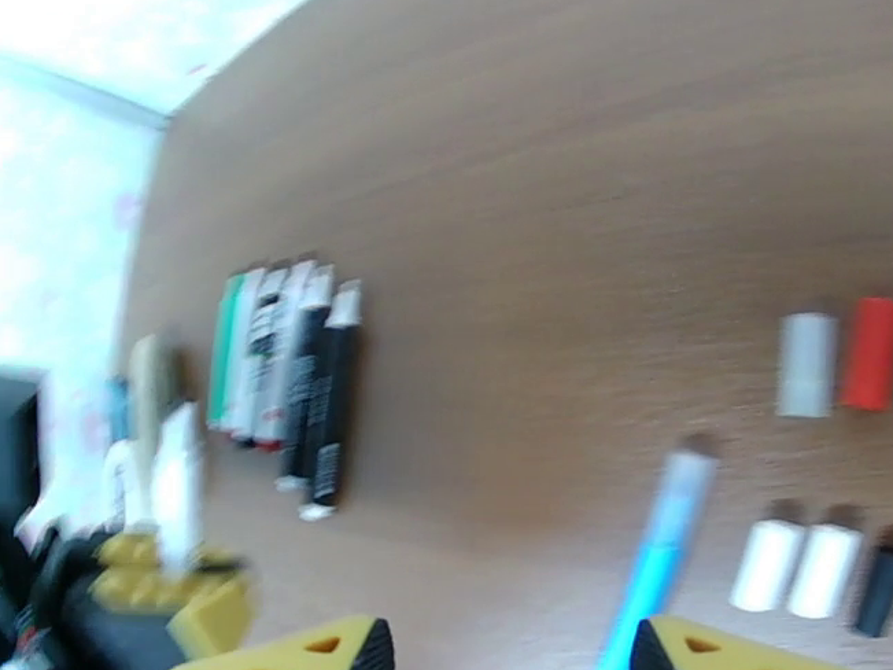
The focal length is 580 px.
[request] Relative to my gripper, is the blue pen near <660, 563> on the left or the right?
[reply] Right.
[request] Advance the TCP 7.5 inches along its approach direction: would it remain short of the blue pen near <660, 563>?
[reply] Nope.
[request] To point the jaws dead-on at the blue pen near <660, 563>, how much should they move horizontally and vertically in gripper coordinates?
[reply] Right 1.9 inches, down 3.2 inches.
